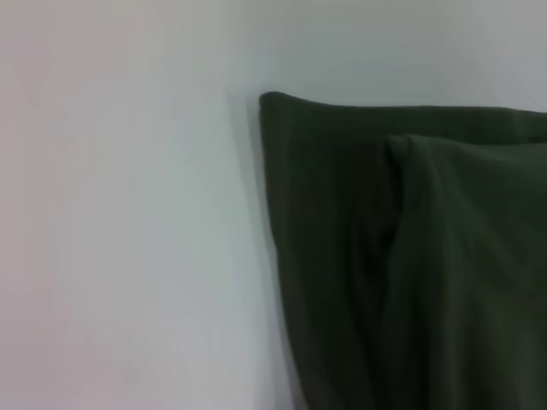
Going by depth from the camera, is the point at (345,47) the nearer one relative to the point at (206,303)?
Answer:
No.
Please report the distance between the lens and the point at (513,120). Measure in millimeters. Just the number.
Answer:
262
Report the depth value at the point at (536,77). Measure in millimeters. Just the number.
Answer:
288
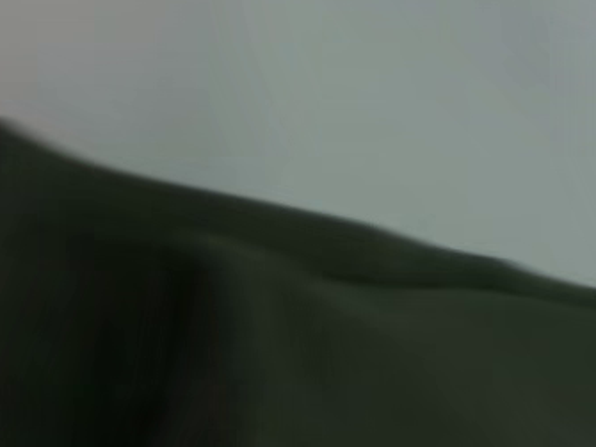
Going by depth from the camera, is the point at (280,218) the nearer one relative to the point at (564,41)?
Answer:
Yes.
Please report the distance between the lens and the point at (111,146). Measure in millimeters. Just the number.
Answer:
277
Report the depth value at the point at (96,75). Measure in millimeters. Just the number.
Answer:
283
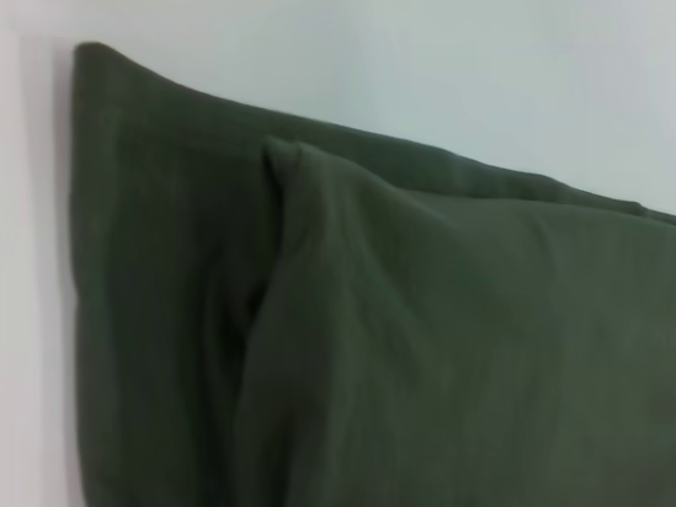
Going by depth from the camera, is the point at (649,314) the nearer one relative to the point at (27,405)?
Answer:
No.
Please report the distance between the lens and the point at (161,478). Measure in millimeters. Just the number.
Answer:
174
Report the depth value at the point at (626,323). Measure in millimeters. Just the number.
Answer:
293
